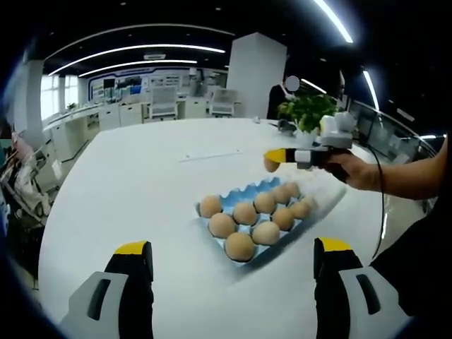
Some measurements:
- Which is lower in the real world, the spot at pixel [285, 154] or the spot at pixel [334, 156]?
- The spot at pixel [285, 154].
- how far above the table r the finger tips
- 0.125 m.
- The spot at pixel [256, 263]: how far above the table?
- 0.000 m.
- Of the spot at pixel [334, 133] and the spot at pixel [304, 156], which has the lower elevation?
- The spot at pixel [304, 156].
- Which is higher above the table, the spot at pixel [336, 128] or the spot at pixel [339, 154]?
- The spot at pixel [336, 128].
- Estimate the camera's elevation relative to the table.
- 0.232 m.
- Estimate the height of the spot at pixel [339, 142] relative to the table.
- 0.189 m.
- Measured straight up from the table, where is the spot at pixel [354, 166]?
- 0.158 m.
